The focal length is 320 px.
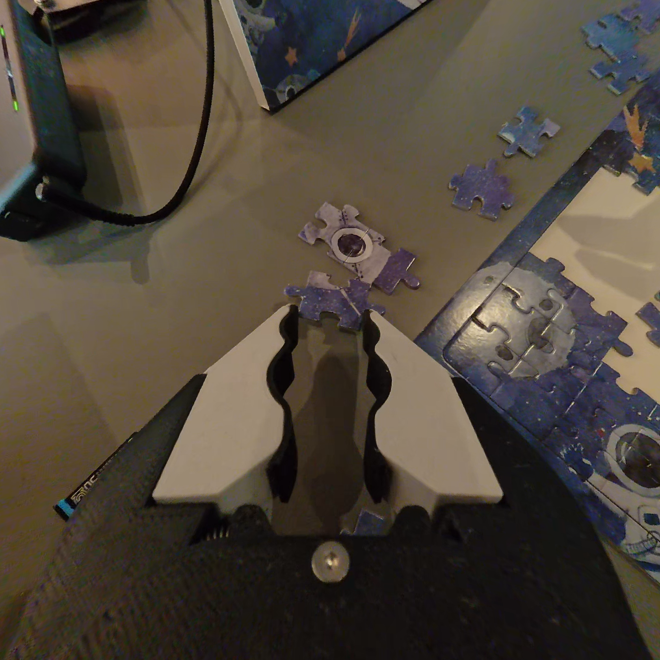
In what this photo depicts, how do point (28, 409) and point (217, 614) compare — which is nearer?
point (217, 614)

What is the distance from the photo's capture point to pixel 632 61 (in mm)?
221

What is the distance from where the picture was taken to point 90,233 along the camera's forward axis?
0.598 feet

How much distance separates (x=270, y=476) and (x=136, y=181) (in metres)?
0.199

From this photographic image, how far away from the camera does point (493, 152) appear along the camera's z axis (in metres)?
0.199

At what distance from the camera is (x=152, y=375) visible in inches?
6.21

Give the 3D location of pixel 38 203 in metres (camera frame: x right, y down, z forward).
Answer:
(-0.142, -0.061, 0.162)

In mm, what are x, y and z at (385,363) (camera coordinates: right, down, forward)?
(18, 11, 100)

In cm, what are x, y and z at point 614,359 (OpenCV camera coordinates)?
(14.6, 1.5, 15.9)

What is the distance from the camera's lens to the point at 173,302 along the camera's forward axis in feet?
0.558

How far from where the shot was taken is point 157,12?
236 millimetres

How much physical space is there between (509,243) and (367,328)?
111mm

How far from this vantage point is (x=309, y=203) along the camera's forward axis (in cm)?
18.9

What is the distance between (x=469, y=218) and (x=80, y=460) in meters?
0.235

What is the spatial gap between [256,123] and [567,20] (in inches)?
9.27

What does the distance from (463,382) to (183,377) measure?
0.130 metres

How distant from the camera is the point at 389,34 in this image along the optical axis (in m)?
0.230

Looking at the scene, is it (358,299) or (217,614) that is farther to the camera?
(358,299)

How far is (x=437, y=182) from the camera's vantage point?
0.633ft

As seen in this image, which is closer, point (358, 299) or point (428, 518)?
point (428, 518)

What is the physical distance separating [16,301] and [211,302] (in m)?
0.101
